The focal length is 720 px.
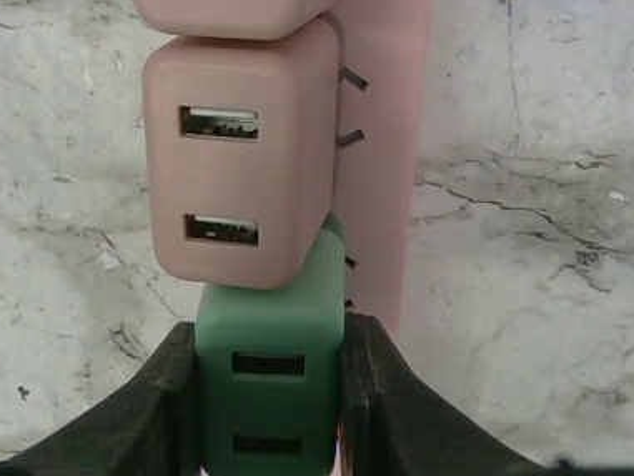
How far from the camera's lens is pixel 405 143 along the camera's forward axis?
153 millimetres

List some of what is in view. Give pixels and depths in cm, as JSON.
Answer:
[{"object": "pink strip", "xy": [396, 87], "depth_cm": 14.8}]

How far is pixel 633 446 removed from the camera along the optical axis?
21.0cm

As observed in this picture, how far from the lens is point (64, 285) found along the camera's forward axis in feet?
0.720

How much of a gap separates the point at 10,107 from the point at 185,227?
0.105 m

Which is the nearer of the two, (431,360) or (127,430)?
(127,430)

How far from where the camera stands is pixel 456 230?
19.0cm

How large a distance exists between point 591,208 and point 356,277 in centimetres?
6.3

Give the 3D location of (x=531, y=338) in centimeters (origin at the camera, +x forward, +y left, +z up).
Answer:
(20.0, -5.9, -2.8)

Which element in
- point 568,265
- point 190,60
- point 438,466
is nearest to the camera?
point 438,466

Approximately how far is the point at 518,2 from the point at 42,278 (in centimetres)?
15.6

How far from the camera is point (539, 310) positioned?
19.5 cm

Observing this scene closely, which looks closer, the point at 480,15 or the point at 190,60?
the point at 190,60

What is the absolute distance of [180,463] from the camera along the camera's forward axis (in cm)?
9.2

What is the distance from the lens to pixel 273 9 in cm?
9.9

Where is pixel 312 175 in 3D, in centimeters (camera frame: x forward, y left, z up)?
(12.1, 0.1, 1.0)

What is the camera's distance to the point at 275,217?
0.376 ft

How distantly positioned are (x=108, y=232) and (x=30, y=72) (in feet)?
0.159
